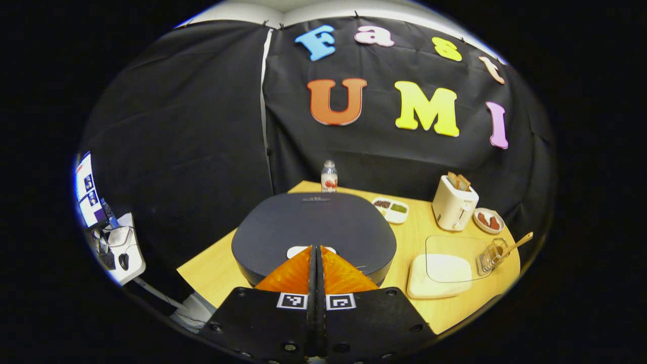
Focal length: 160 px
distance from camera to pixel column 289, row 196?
30 centimetres
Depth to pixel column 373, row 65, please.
56 centimetres
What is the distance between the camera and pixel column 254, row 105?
77 centimetres
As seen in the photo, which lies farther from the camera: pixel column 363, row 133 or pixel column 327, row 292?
pixel column 363, row 133
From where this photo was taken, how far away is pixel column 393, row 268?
31 centimetres
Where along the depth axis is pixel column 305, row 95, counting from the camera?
73 centimetres
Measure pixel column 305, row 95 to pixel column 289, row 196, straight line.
70 centimetres
